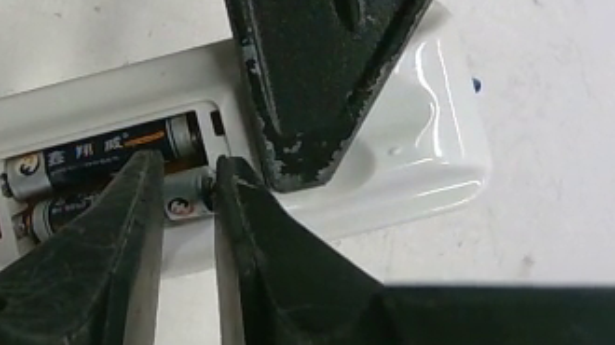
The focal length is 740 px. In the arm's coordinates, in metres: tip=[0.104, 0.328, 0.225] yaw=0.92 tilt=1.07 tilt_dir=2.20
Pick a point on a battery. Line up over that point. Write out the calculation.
Battery: at (82, 163)
Where the gripper would land: (172, 174)
Gap right in the image ~ -0.015 m
Gap up in the image ~ 0.002 m
Image right, in the arm's axes = (cos(yaw), sin(yaw)) = (cos(0.92), sin(0.92)) = (0.606, 0.796)
Image up, in the arm's axes = (-sin(yaw), cos(yaw)) = (-0.796, 0.606)
Move = gap right * image right + gap up * image up = -0.015 * (0.606, 0.796) + 0.002 * (-0.796, 0.606) = (-0.011, -0.011) m
Target = tip + move = (0.104, 0.328) + (-0.011, -0.011) = (0.093, 0.317) m
Distance to move = sqrt((-0.011)**2 + (-0.011)**2) = 0.016 m
Lined up already (within 0.02 m)? 0.016 < 0.02, so yes
